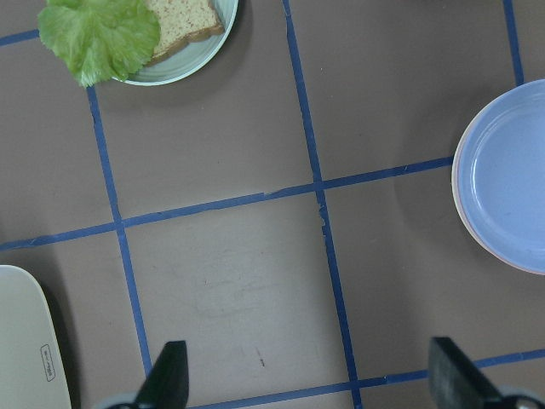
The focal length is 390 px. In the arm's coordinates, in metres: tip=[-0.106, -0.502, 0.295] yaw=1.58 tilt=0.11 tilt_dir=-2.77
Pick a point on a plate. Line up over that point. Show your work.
Plate: pixel (498, 168)
Going straight down, the gripper lands at: (298, 253)
Offset right in the picture ~ 0.224 m
Offset up in the picture ~ 0.094 m
Picture right, in the arm's axes = (cos(yaw), sin(yaw)) = (cos(1.58), sin(1.58)) = (-0.009, 1.000)
Picture up, in the arm's axes = (-sin(yaw), cos(yaw)) = (-1.000, -0.009)
Move = offset right * picture right + offset up * picture up = 0.224 * (-0.009, 1.000) + 0.094 * (-1.000, -0.009) = (-0.096, 0.223) m
Target = tip + move = (-0.106, -0.502) + (-0.096, 0.223) = (-0.202, -0.279) m
Distance to move = sqrt((-0.096)**2 + 0.223**2) = 0.243 m
Already lined up (within 0.02 m)? 0.243 >= 0.02, so no
